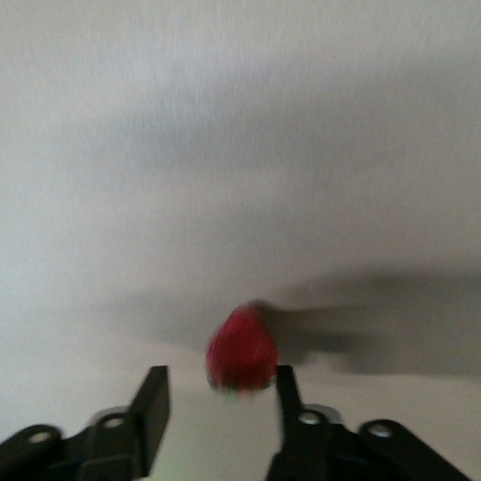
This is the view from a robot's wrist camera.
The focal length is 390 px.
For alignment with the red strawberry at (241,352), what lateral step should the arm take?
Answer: Right by 0.3 inches
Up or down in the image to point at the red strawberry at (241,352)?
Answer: Up
